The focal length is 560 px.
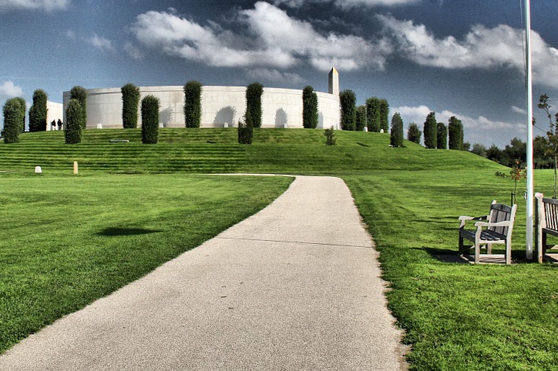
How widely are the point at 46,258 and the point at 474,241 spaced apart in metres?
6.80

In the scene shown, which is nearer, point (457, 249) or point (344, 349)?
point (344, 349)

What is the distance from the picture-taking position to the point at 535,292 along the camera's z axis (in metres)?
7.46

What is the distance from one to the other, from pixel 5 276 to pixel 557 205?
8896mm

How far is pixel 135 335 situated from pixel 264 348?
1.21 m

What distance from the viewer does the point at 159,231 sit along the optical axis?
1171 cm

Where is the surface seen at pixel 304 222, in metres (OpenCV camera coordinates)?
(0.58, 0.89, 14.14)

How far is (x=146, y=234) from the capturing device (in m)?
11.2

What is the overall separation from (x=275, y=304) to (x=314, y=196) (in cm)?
1557

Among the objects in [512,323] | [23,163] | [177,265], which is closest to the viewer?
[512,323]

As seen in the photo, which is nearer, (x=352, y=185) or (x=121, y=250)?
(x=121, y=250)

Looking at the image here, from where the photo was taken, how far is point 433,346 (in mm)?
5219

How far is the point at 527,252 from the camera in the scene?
986 cm

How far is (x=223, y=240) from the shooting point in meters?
10.9

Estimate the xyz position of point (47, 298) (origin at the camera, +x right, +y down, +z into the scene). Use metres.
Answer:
(-2.65, 1.30, 6.29)

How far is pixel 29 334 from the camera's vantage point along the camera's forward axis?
5.16 m

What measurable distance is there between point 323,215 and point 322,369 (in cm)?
1127

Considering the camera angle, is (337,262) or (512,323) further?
(337,262)

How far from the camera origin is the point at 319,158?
5824cm

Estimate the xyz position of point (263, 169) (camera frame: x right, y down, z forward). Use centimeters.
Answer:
(-142, -142, 5024)

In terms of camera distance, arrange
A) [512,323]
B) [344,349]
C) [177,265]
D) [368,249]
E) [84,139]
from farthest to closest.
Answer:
[84,139] → [368,249] → [177,265] → [512,323] → [344,349]

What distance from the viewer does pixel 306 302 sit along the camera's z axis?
659cm

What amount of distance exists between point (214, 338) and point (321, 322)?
1183mm
